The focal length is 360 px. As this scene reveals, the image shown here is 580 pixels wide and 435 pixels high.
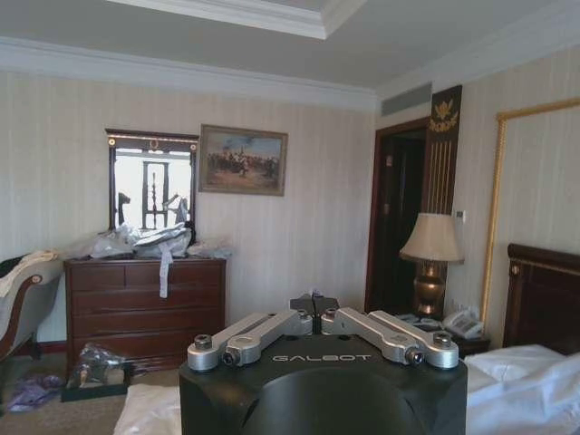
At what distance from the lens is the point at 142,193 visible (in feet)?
10.178

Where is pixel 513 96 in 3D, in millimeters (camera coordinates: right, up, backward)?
(1380, 784, -2207)

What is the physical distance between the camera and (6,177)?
2832 mm

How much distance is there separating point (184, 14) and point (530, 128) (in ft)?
7.219

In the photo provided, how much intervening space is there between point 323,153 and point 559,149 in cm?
206.2

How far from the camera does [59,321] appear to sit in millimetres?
3037

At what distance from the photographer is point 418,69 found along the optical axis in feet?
10.065

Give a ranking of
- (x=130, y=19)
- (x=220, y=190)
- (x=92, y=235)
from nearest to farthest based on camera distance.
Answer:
(x=130, y=19), (x=92, y=235), (x=220, y=190)

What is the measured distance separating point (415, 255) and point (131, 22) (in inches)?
97.03

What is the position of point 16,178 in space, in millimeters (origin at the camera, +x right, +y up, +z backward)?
(-2223, 349, -2851)

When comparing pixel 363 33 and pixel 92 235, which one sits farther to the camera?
pixel 92 235

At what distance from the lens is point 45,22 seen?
2.397 meters

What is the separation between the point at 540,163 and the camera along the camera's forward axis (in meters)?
2.026

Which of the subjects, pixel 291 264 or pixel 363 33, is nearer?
pixel 363 33

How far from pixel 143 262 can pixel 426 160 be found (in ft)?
7.859

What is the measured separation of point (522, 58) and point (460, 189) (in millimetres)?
899

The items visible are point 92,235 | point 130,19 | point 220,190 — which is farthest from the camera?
point 220,190

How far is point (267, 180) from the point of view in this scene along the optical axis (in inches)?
136.38

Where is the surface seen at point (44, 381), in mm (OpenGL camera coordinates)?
(-1684, -1089, -2406)

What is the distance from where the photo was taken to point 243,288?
351.4 cm

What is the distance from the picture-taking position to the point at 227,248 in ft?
9.796

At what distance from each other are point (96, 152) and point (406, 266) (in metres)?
3.149
